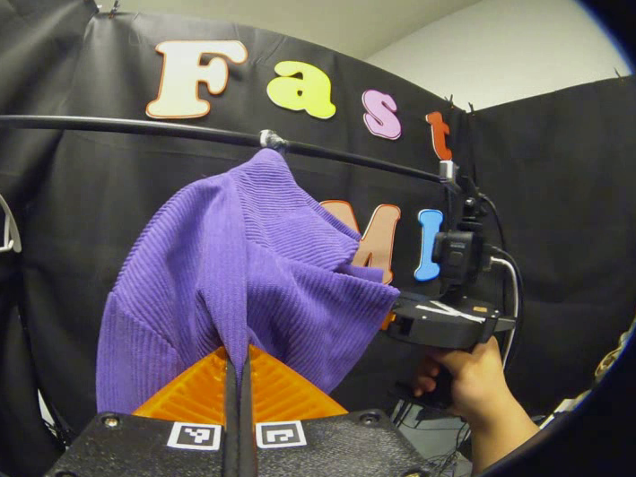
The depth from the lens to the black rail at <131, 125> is 227 millimeters.
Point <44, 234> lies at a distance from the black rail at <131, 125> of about 425 millimeters.
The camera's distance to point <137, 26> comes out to 517 millimeters.
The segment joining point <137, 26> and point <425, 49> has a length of 1892 millimeters.
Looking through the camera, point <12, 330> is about 313 millimeters away.
